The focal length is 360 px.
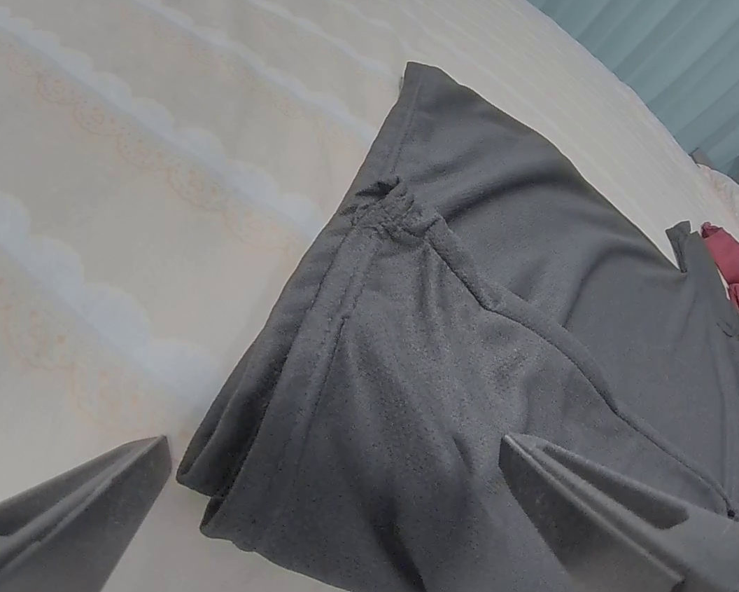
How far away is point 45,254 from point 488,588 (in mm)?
191

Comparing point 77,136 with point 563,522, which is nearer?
point 563,522

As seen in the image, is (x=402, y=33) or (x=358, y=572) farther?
(x=402, y=33)

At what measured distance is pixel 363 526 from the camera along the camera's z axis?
10.3 cm

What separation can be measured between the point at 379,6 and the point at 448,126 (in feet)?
0.666

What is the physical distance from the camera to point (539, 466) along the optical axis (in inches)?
3.20

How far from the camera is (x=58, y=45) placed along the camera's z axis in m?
0.120

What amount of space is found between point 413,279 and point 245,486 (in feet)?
0.327

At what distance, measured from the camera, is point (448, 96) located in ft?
0.747

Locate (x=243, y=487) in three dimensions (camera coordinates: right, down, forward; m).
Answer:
(-0.034, 0.054, 0.092)

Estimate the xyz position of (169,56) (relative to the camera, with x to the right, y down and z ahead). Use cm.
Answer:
(-10.5, -12.7, 15.1)

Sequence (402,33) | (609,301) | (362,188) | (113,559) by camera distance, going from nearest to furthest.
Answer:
(113,559) → (362,188) → (609,301) → (402,33)

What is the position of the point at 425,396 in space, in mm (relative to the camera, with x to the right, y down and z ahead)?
(20, 36, 130)

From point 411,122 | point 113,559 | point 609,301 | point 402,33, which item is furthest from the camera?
point 402,33

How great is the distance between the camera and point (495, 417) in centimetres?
13.9

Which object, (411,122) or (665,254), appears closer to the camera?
(411,122)

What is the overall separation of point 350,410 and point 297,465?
0.080 ft

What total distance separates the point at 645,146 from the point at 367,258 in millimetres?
782

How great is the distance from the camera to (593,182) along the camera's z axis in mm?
332

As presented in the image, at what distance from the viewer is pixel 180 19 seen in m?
0.168

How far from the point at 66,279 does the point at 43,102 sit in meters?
0.092

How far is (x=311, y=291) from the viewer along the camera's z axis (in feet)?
0.431

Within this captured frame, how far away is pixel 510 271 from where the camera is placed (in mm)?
189
